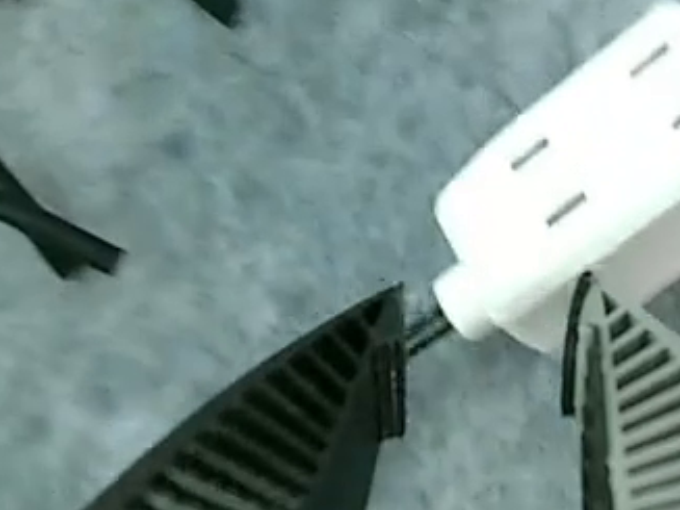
(1) Estimate the distance that separates the spot at pixel (656, 263) and the white outlet block at pixel (618, 171). Use centimeters. Digits only.
Solution: 1.6
(2) What is the depth value of the white outlet block at pixel (618, 171)? Use centimeters. Digits only.
Solution: 12.9
(3) From where this photo was taken, how far away is the spot at pixel (614, 117)? Use centimeters. Digits only.
Solution: 13.2
